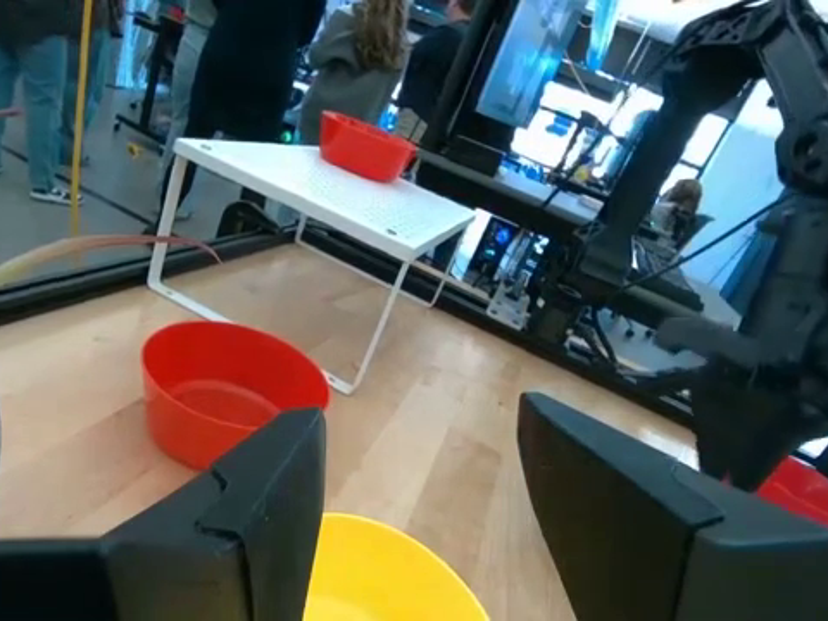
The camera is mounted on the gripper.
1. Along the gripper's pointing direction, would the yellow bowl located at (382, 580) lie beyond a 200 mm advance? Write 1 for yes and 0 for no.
0
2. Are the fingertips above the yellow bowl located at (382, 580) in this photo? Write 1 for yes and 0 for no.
1
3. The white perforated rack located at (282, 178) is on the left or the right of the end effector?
Left
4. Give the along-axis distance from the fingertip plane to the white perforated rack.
371 mm
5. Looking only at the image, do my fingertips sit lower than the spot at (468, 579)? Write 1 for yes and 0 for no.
0
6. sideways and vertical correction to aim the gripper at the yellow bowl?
Left: 2 mm, down: 154 mm
